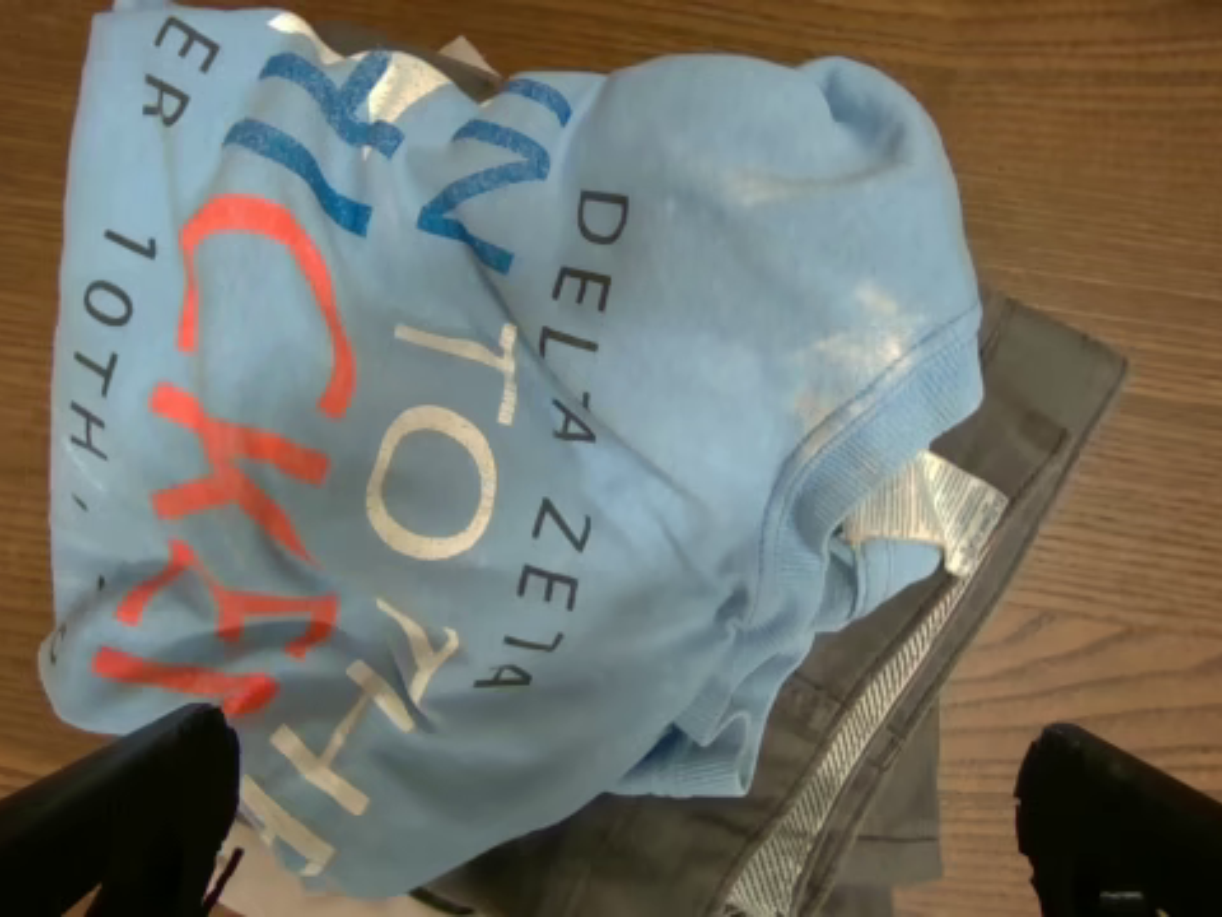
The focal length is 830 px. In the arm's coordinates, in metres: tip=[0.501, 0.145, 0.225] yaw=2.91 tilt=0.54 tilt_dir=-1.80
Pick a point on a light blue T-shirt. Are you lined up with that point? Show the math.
Light blue T-shirt: pixel (510, 355)
Where the gripper would land: (629, 630)
Offset right in the picture ≈ -0.028 m
Offset up in the picture ≈ 0.066 m
Picture right, in the arm's axes = (cos(yaw), sin(yaw)) = (cos(2.91), sin(2.91)) = (-0.973, 0.230)
Picture up, in the arm's axes = (-sin(yaw), cos(yaw)) = (-0.230, -0.973)
Move = offset right * picture right + offset up * picture up = -0.028 * (-0.973, 0.230) + 0.066 * (-0.230, -0.973) = (0.012, -0.071) m
Goal = tip + move = (0.501, 0.145) + (0.012, -0.071) = (0.513, 0.074) m
Length of the move = sqrt(0.012^2 + (-0.071)^2) = 0.072 m
Lined up (within 0.02 m)? 0.072 >= 0.02, so no
